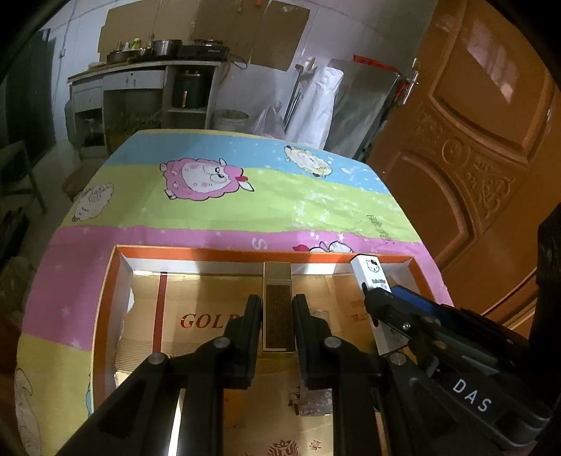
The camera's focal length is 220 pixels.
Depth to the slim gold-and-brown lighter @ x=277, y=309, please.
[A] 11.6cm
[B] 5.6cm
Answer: A
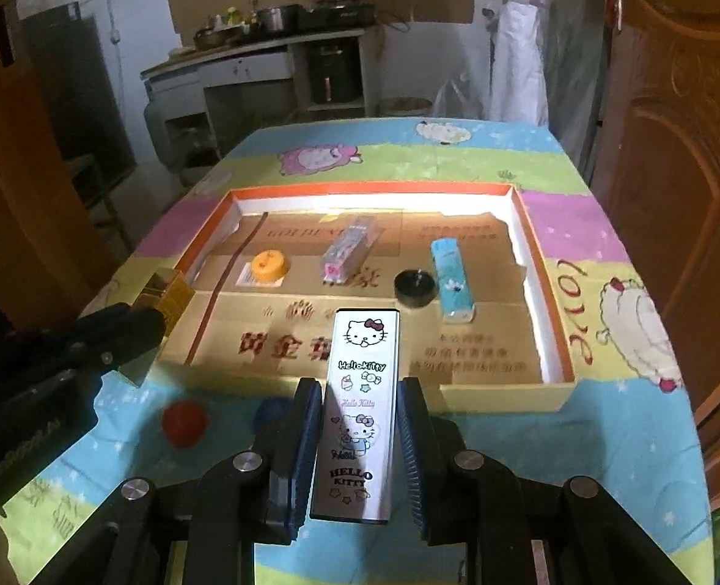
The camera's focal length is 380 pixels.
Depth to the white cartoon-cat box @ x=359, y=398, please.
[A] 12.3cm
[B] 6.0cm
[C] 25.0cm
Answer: A
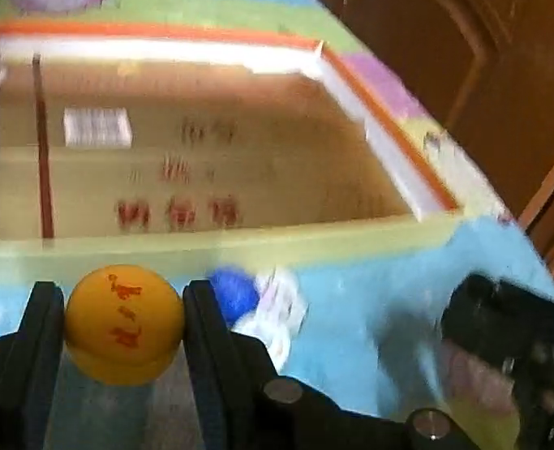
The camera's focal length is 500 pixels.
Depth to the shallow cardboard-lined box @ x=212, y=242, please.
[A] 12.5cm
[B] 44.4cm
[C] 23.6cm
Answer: C
